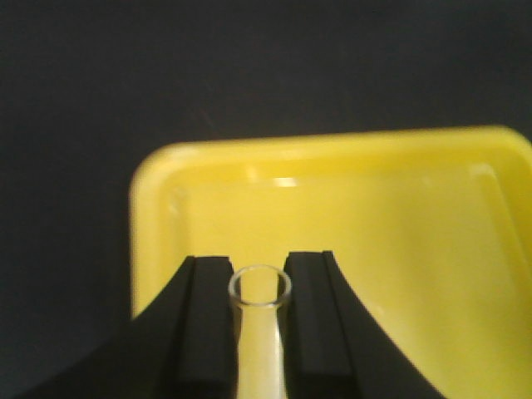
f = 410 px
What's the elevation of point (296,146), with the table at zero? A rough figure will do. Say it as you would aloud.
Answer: three centimetres
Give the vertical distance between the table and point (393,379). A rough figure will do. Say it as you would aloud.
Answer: twenty-three centimetres
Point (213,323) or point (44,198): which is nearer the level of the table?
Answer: point (44,198)
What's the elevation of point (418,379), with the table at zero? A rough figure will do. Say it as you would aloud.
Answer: twenty-three centimetres
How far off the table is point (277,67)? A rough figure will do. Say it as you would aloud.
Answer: zero centimetres
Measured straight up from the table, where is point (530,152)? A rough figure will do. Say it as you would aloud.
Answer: three centimetres
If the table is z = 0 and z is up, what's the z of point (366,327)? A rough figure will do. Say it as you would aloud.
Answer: twenty-one centimetres
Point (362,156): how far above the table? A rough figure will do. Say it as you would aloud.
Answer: three centimetres
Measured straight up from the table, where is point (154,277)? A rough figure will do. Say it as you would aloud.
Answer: three centimetres
